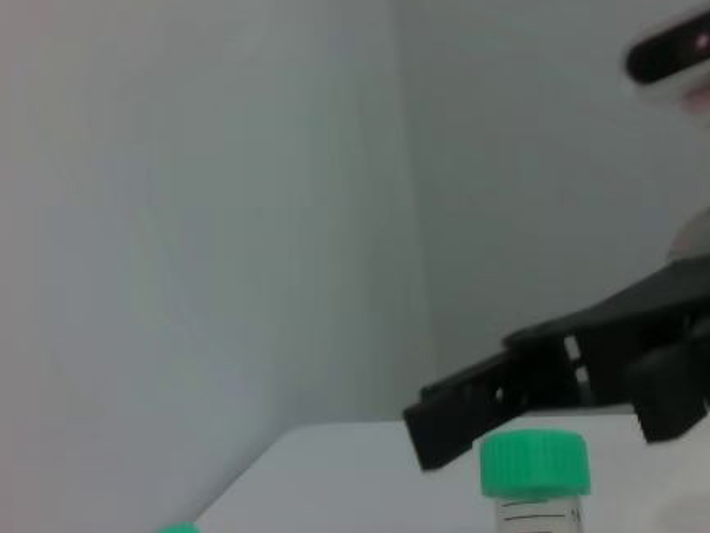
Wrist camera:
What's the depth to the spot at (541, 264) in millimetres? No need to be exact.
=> 1037mm
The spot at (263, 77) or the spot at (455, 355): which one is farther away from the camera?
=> the spot at (455, 355)
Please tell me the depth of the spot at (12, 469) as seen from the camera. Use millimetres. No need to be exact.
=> 534mm
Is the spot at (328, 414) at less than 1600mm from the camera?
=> yes
